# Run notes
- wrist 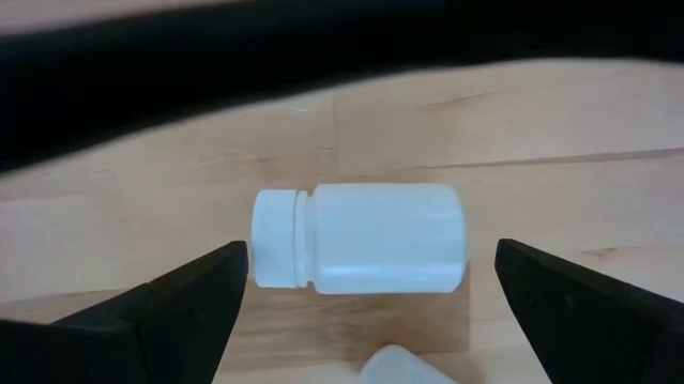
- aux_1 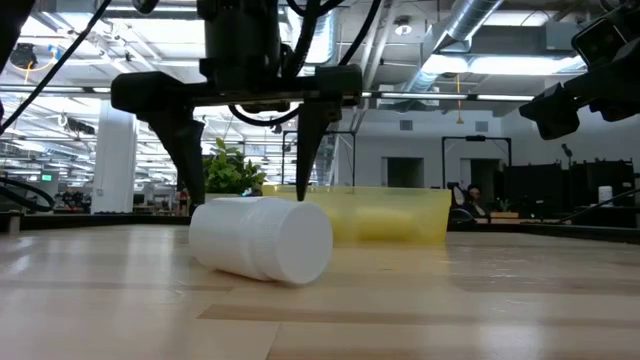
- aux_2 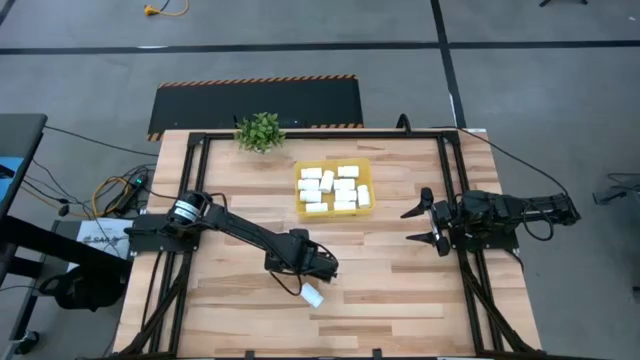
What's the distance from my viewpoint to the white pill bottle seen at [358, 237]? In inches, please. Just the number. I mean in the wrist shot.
4.5

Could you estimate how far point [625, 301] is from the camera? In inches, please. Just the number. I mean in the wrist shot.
2.5

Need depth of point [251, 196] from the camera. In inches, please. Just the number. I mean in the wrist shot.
5.8

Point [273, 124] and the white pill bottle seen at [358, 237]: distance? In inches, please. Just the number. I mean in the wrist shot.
2.4

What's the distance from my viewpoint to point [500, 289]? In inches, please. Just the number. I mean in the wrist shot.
6.3

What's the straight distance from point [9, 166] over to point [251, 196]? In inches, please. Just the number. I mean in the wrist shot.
3.9

